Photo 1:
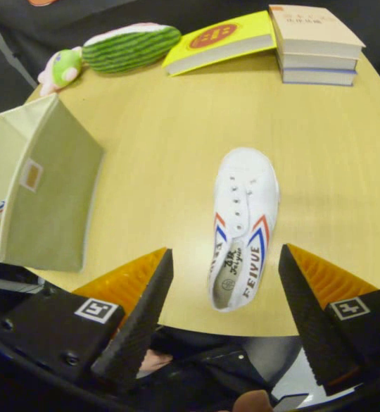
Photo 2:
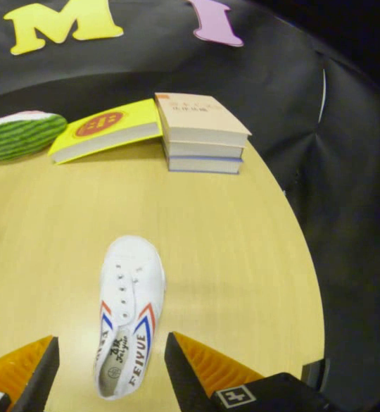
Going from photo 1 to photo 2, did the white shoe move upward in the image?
no
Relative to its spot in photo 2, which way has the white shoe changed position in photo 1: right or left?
right
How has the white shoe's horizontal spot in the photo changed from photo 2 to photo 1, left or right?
right
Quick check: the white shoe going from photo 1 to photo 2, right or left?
left
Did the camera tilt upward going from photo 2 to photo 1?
no
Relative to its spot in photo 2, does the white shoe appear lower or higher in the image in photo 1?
higher
